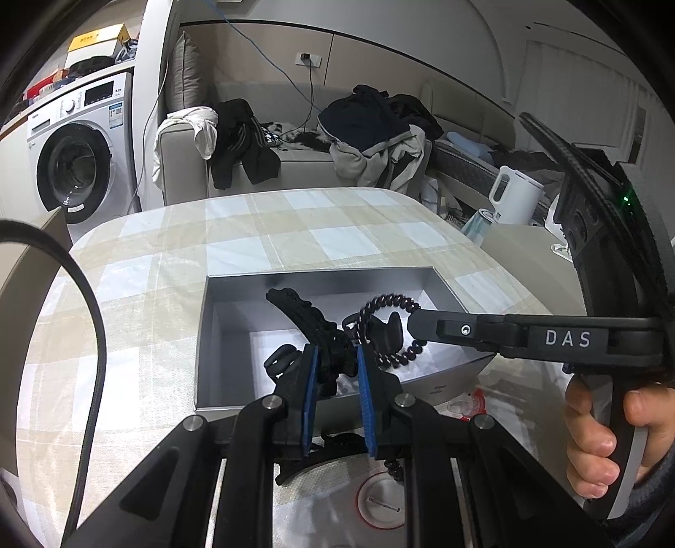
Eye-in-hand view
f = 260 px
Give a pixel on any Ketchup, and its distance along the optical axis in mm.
I'd need a view that shows the Ketchup, and this one doesn't.
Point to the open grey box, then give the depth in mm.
x=235, y=286, 175 millimetres
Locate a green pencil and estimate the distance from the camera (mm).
I'd need a view that shows the green pencil, and this one doesn't.
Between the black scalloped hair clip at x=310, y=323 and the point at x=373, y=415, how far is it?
79 millimetres
